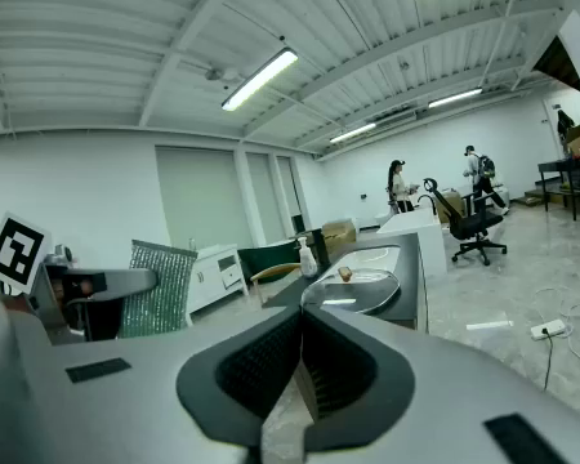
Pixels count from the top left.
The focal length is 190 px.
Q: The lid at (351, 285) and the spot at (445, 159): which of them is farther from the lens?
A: The spot at (445, 159)
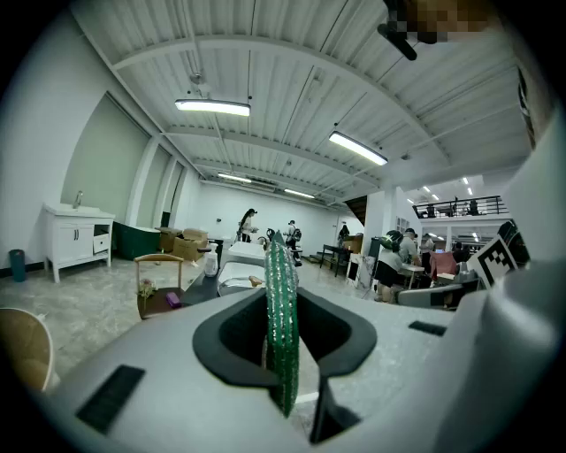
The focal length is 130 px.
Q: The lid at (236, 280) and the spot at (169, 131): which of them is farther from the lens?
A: The spot at (169, 131)
